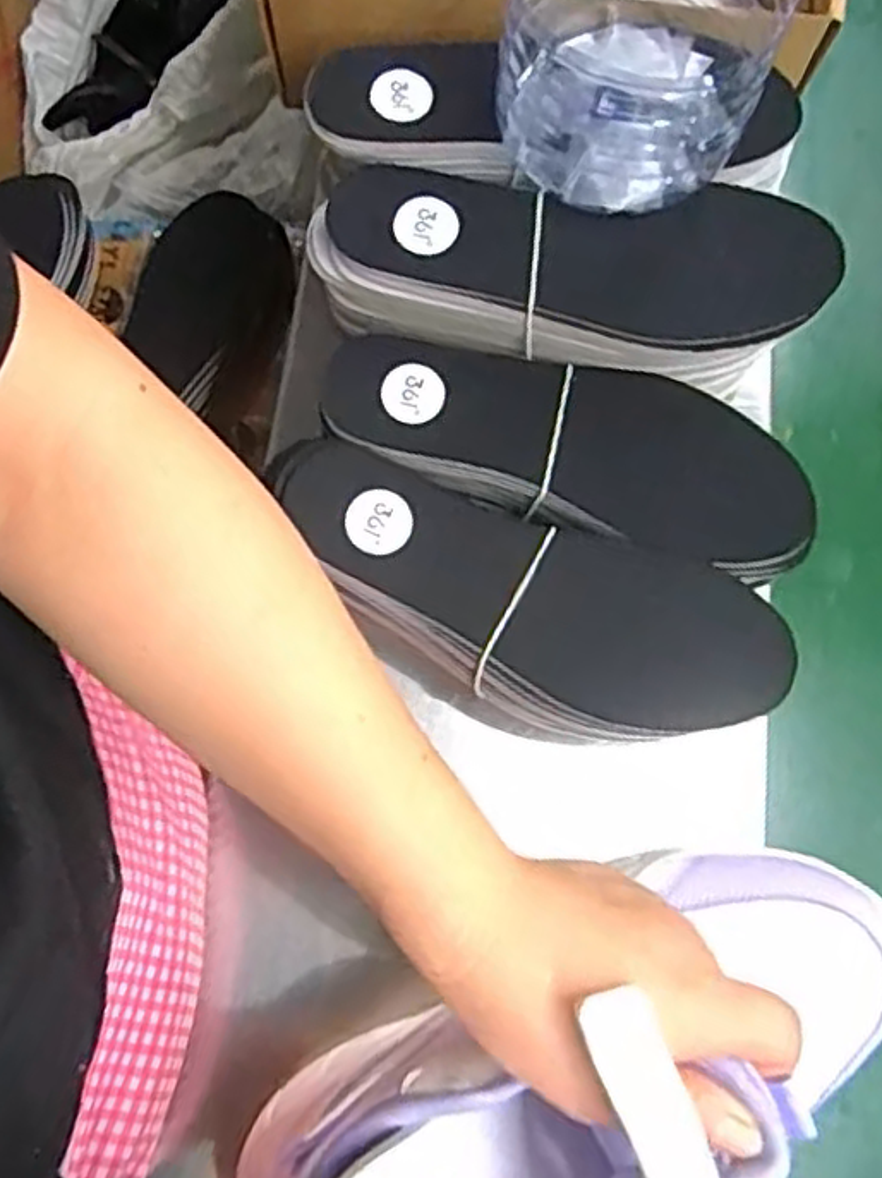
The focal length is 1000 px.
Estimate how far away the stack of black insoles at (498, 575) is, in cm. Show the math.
Edges: (270, 491), (797, 675)
Real size ≈ 23.4 cm
Apparent size = √((797 − 270)² + (675 − 491)²) = 558 px
Depth = focal length × real size / apparent size = 1000 × 23.4 / 558 = 41.9 cm
